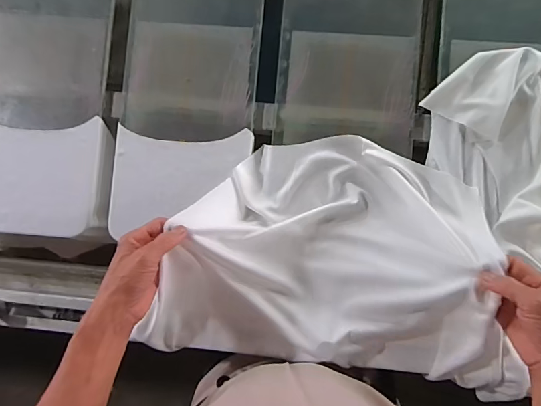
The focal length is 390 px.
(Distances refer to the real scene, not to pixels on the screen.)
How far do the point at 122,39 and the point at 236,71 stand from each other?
0.592 feet

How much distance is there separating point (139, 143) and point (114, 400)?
1.153 m

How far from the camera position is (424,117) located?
1.789 ft

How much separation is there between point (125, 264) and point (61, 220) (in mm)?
225

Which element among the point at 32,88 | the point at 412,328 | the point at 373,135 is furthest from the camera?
the point at 32,88

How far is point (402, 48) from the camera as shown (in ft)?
1.792

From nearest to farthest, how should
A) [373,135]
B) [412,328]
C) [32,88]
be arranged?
[412,328]
[373,135]
[32,88]

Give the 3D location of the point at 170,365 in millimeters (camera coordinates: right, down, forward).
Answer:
(-360, 586, 1413)

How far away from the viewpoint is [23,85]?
0.594 metres

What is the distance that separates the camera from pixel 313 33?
0.559 metres

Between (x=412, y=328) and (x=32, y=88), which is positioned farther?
(x=32, y=88)

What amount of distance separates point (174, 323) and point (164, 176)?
0.205 metres

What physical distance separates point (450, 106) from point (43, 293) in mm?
638

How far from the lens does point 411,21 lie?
54.7cm

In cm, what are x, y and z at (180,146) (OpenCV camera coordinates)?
(-13.0, -8.2, 56.4)

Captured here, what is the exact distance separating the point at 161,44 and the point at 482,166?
49.3 cm

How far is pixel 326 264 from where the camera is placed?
0.527 metres

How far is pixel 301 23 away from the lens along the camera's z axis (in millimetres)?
563

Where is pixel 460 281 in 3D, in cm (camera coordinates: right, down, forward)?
(22.4, 9.3, 44.9)

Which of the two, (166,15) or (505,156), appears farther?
(166,15)

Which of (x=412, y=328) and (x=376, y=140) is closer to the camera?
(x=412, y=328)

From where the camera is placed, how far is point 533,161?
521 millimetres

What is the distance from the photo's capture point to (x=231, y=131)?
22.05 inches
